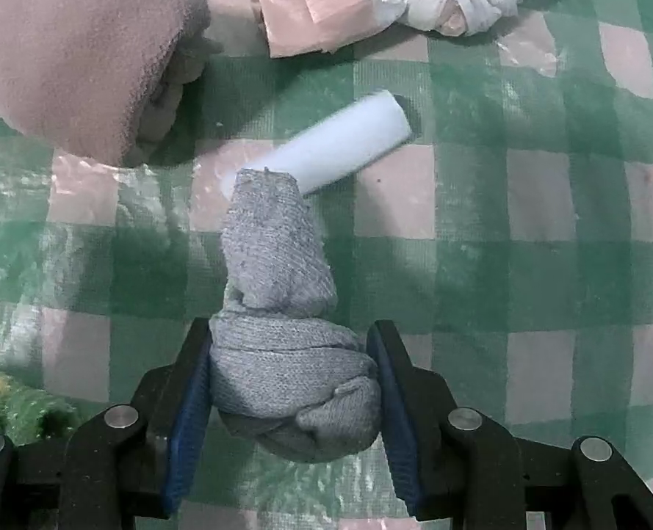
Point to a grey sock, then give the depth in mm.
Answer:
[290, 354], 101 mm

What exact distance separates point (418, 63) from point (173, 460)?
157mm

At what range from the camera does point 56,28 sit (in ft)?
0.313

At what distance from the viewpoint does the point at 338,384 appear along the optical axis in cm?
10.1

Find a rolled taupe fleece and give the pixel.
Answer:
[55,68]

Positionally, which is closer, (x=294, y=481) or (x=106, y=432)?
(x=106, y=432)

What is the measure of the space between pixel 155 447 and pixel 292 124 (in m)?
0.124

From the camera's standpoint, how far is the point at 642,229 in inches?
6.28

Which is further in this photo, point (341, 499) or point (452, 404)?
point (341, 499)

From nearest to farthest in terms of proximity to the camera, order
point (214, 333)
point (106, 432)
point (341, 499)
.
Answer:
1. point (106, 432)
2. point (214, 333)
3. point (341, 499)

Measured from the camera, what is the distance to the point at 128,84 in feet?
0.350

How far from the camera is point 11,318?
0.150m

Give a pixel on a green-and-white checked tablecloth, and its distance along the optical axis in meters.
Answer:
[643,215], 0.160 meters

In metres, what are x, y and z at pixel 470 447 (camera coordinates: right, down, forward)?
(0.026, 0.033, 0.075)

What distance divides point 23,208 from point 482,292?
7.14 inches

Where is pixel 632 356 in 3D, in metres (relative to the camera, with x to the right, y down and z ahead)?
(0.130, 0.042, 0.158)

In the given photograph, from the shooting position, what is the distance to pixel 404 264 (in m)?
0.161

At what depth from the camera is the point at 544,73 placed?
160 millimetres

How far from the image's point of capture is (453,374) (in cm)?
15.9

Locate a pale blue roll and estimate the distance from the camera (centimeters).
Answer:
[349, 145], 15.3 centimeters

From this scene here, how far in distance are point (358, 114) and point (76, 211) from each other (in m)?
0.112
